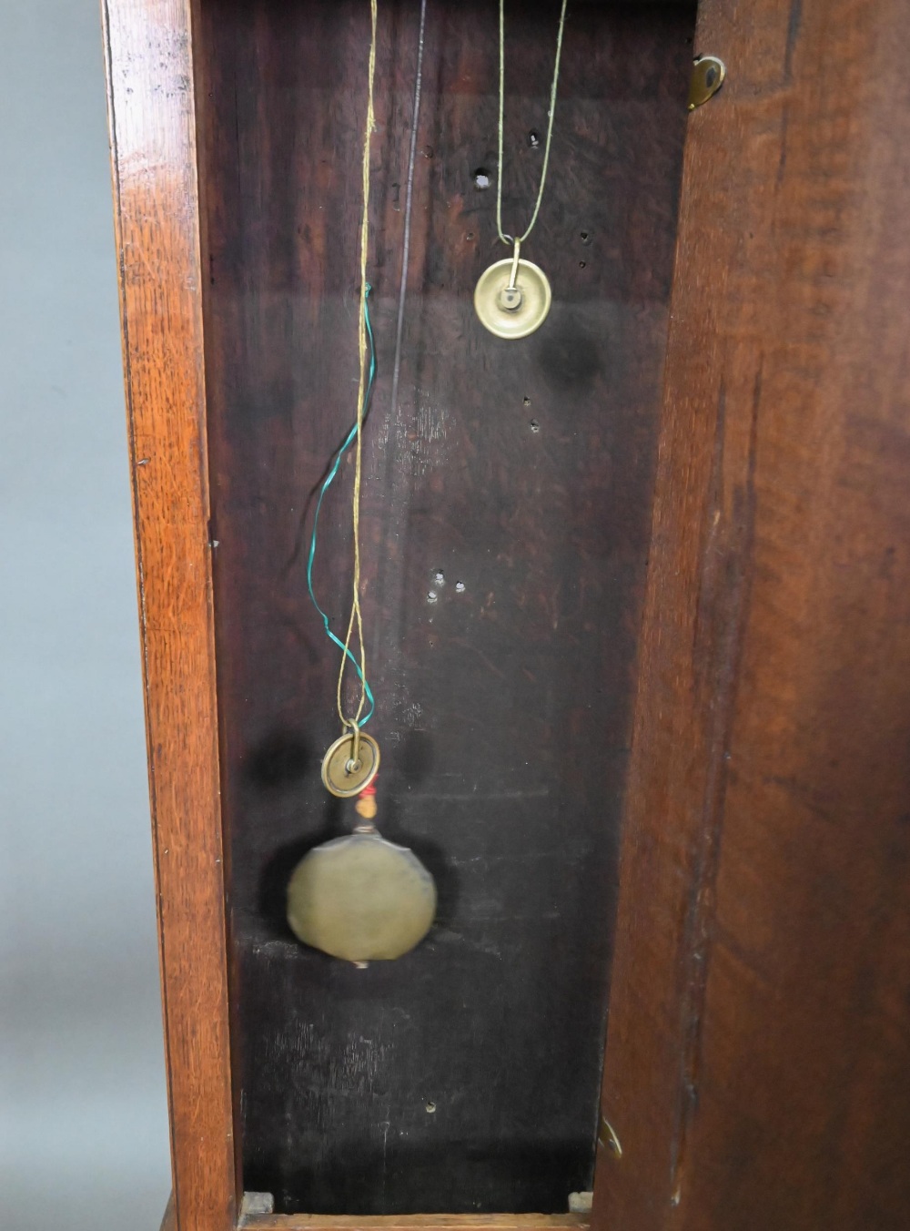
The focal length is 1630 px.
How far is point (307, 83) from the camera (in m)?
1.141
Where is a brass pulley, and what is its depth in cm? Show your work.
Pixel: (513, 297)
Edge pixels: (504, 336), (519, 241)
Span in pixels = √((519 − 504)² + (336 − 241)²) = 96 px
True span ≈ 6.5 cm
Depth = focal length × true span ÷ span in pixels = 1630 × 6.5 ÷ 96 = 110.4 cm
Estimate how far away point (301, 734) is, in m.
1.256
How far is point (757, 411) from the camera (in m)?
0.952
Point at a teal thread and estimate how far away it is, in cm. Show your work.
Pixel: (325, 489)
Edge pixels: (361, 726), (369, 286)
Span in pixels = √((369 − 361)² + (726 − 286)²) = 440 px
True span ≈ 32.4 cm
Depth = focal length × true span ÷ span in pixels = 1630 × 32.4 ÷ 440 = 120.0 cm
